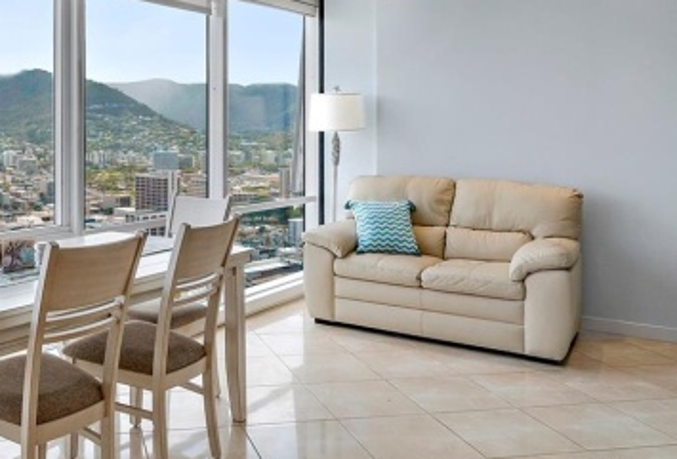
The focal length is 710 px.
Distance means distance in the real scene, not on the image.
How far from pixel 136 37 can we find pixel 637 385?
11.4 ft

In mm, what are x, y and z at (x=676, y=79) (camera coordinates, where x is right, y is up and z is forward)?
(2105, 1021, 5186)

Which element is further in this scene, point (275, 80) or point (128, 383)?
point (275, 80)

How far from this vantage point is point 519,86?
556cm

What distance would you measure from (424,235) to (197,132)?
1.81m

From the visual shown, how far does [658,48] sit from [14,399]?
4662mm

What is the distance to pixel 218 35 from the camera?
500cm

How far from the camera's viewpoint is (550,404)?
13.1ft

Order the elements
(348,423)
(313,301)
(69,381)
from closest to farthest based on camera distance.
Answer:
(69,381) → (348,423) → (313,301)

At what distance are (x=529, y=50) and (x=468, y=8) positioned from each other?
21.6 inches

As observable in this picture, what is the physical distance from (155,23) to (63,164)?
129 cm

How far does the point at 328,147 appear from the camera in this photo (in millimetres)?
6320

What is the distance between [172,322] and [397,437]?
111 centimetres

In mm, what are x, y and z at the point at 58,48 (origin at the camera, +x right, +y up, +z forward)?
(-1595, 1034, 3724)

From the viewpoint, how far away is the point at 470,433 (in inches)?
139

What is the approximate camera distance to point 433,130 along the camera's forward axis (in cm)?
584

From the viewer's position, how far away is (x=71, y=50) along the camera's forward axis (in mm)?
3737

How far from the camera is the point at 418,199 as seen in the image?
18.3 ft

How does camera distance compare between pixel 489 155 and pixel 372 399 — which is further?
pixel 489 155

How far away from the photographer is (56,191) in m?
3.80

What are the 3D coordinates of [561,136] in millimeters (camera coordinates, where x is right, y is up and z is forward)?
(1501, 697, 5497)

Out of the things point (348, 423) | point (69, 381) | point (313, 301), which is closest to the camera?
point (69, 381)

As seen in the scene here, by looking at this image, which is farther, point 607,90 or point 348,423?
point 607,90
